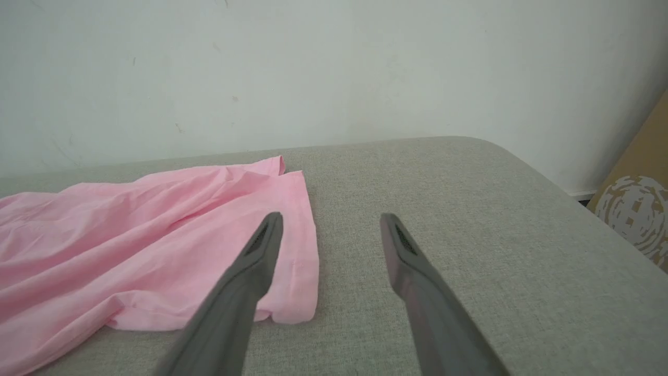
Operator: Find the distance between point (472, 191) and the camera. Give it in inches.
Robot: approximately 11.7 inches
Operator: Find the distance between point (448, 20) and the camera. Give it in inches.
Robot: approximately 17.3 inches
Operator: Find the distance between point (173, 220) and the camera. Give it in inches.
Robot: approximately 9.3 inches
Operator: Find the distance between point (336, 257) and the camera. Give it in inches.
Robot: approximately 8.4 inches
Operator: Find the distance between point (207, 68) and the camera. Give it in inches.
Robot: approximately 17.3 inches
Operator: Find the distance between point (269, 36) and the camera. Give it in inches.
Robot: approximately 16.7 inches
